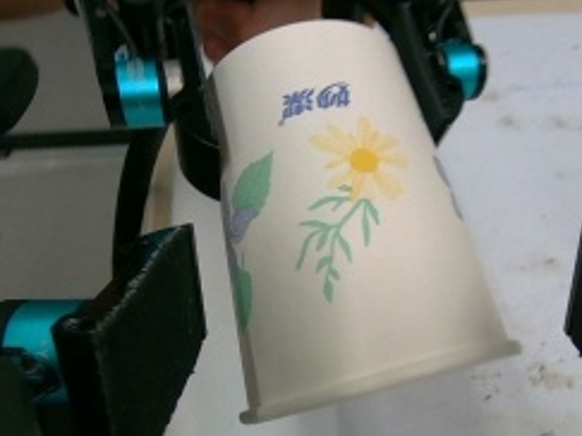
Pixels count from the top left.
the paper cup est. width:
0.047 m
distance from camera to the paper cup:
0.091 m
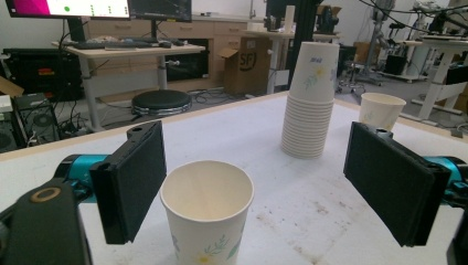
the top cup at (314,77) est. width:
0.057 m
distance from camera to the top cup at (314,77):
0.338 m
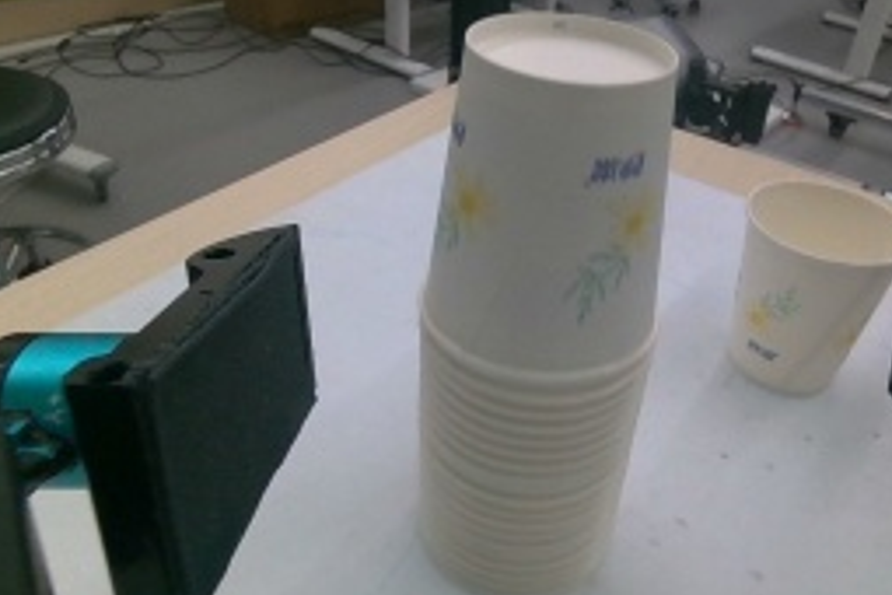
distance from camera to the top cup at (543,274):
0.189 m
